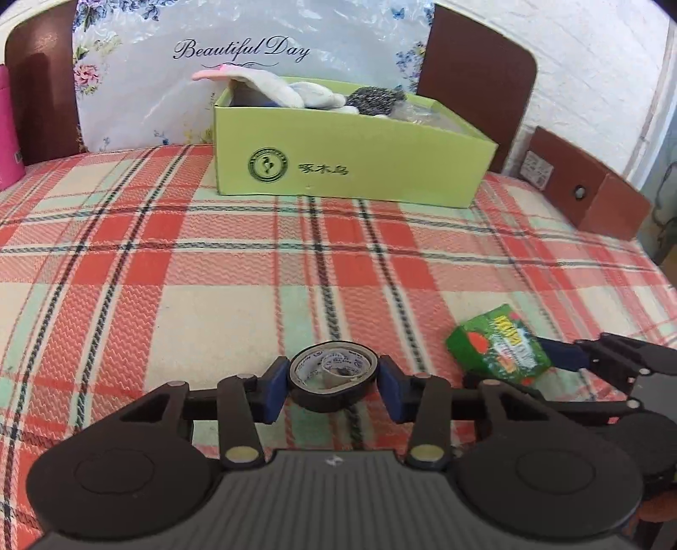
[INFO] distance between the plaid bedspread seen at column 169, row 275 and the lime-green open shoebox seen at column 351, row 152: 18.2 centimetres
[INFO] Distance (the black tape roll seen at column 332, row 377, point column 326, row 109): 25.3 centimetres
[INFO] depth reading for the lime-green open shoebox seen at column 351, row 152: 26.1 centimetres
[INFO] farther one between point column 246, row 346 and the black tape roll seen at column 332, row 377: Point column 246, row 346
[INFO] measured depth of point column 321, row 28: 28.9 centimetres
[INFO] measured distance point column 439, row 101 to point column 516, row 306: 31.7 centimetres
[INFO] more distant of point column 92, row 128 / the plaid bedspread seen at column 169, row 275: Point column 92, row 128
